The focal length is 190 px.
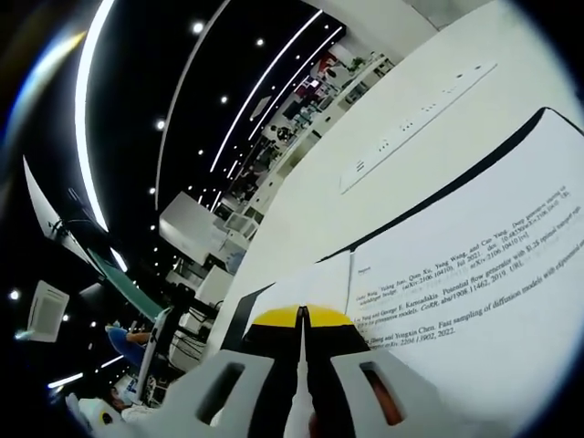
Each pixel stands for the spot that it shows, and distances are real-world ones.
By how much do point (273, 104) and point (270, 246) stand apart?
236.97 inches

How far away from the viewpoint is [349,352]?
6.2cm

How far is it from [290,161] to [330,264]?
279.5cm

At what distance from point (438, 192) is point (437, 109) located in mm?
151

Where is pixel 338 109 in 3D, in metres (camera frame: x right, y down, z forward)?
(0.408, -1.212, 1.759)

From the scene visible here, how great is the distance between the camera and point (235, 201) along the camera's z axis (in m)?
5.066

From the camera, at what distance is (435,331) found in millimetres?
62

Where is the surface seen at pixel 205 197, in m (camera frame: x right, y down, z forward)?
(-2.732, -0.754, 5.121)

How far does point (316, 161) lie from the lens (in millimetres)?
594

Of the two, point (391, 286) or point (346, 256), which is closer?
point (391, 286)

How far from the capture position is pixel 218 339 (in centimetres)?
35.2

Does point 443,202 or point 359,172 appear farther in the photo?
point 359,172

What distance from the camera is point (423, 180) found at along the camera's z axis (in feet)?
0.458

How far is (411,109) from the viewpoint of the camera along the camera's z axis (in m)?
0.225

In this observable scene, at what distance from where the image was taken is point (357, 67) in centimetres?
367.7

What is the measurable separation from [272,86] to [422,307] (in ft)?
21.428

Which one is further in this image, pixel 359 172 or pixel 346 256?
pixel 359 172
